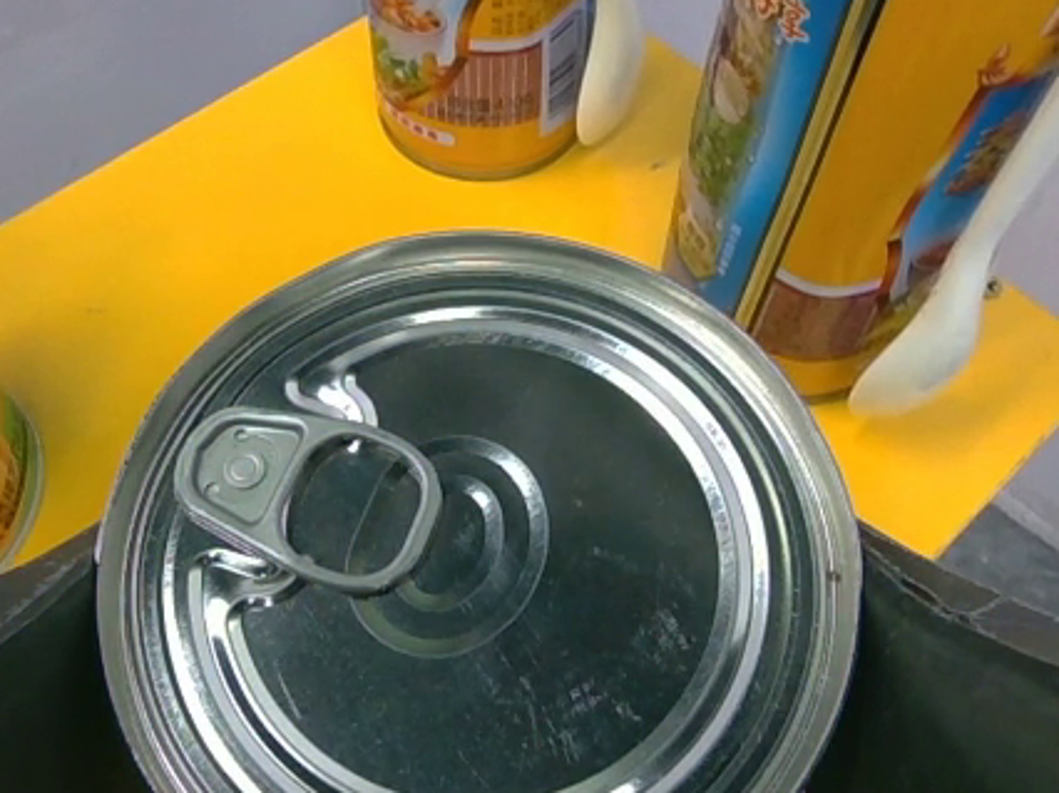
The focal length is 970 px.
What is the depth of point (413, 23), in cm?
24.0
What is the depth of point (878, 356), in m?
0.21
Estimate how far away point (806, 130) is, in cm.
17.5
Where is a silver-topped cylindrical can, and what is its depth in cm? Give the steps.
Location: (478, 543)
Edge pixels: (138, 439), (818, 751)
Span in the image = √((818 - 138)² + (751 - 439)²) = 748 px
Physical span ≈ 8.3 cm
Depth = focal length · physical span / span in the image = 970 · 8.3 / 748 = 10.8 cm
